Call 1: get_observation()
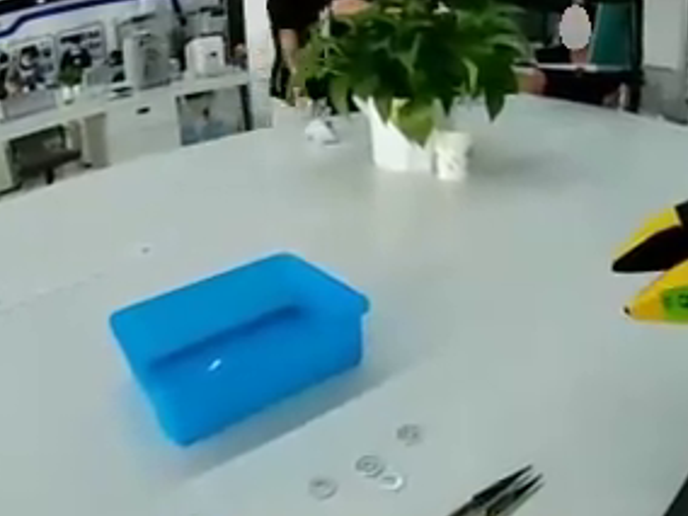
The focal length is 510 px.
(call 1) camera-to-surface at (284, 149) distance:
106.7 centimetres
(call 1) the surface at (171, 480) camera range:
28.0 centimetres
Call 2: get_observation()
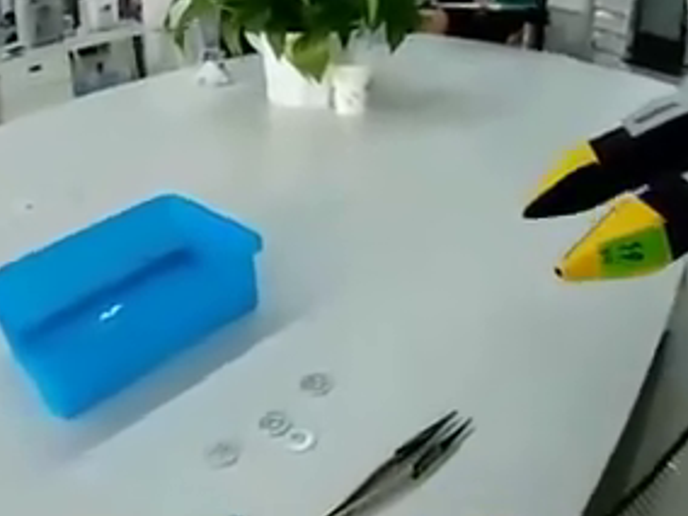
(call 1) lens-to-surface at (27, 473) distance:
27.8 centimetres
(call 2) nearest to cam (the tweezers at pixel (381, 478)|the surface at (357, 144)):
the tweezers at pixel (381, 478)
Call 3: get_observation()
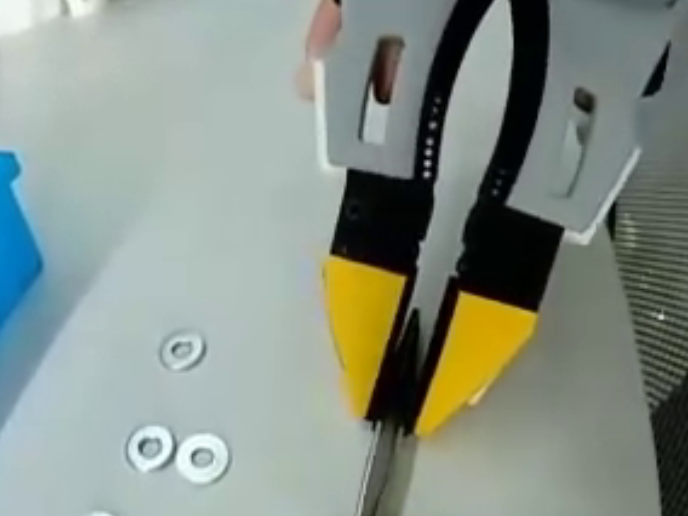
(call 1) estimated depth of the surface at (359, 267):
53.2 centimetres
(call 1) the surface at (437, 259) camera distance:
53.6 centimetres
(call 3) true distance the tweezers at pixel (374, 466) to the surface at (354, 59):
10.6 centimetres
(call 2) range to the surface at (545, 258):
40.2 centimetres
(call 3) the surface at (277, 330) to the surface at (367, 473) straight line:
6.0 centimetres
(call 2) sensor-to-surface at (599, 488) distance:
21.8 centimetres
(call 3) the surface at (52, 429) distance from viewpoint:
13.8 centimetres
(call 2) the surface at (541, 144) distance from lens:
67.2 centimetres
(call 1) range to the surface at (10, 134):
234.5 centimetres
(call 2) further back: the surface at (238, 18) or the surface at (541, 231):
the surface at (238, 18)
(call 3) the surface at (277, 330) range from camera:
17.1 centimetres
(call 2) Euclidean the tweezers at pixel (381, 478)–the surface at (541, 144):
58.2 centimetres
